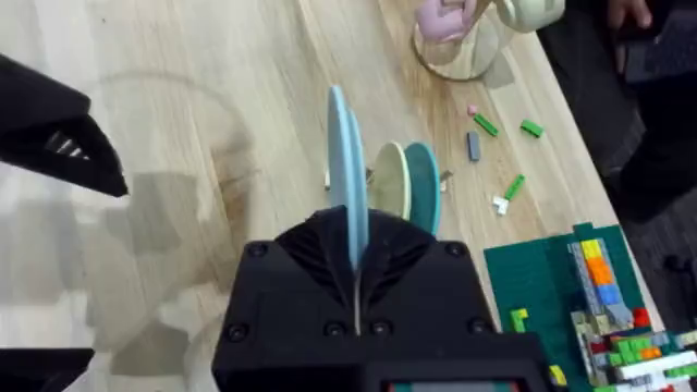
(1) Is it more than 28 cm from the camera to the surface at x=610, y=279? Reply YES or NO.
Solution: YES
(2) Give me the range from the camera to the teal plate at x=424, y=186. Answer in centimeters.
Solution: 31.5
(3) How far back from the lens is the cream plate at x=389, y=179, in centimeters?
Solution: 34.0
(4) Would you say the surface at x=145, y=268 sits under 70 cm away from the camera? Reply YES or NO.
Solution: YES
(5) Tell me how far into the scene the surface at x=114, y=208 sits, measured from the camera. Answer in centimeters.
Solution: 39.3
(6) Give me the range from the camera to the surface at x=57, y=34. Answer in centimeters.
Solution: 42.6
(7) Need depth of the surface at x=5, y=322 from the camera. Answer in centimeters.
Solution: 36.2
